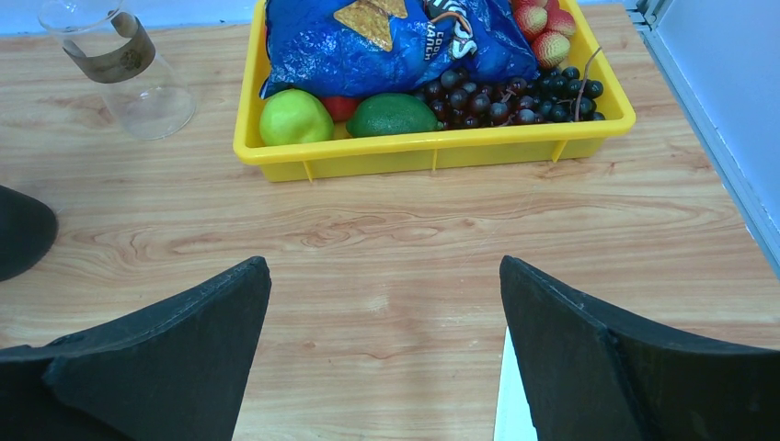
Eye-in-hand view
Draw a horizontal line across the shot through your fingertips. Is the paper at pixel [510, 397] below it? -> Yes
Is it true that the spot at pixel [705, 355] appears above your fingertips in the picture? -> No
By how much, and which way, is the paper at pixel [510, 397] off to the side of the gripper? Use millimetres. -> Right: 102 mm
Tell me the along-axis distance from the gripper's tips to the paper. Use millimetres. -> About 6 mm
